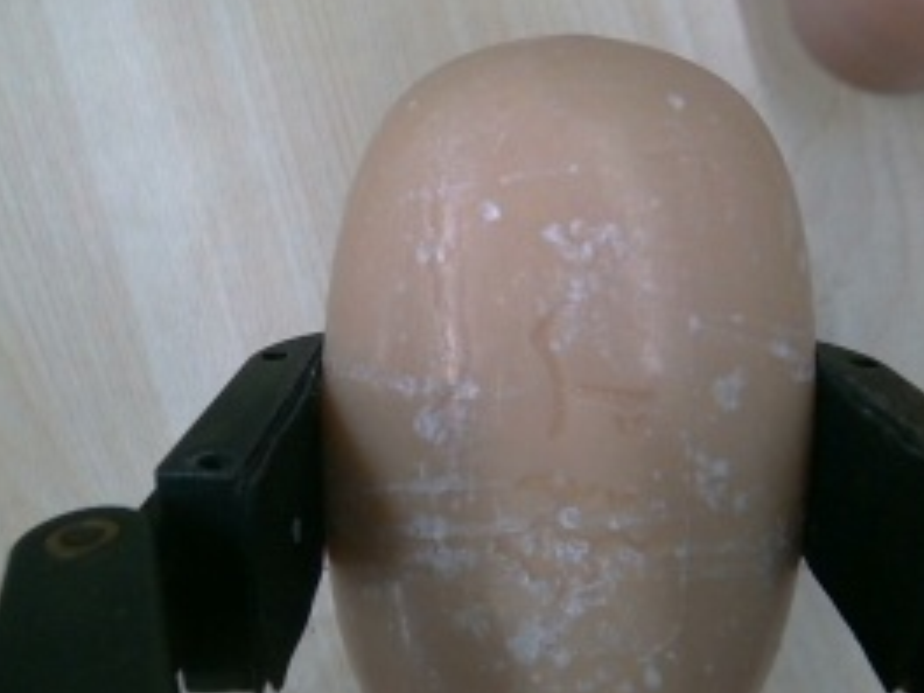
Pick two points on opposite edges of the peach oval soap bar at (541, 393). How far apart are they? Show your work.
Actual size ≈ 5.0 cm
Endpoints: (327, 393), (810, 393)
Size in pixels = 810 − 327 = 483 px
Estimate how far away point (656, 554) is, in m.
0.07
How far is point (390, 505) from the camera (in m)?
0.08
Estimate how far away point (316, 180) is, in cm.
15.1
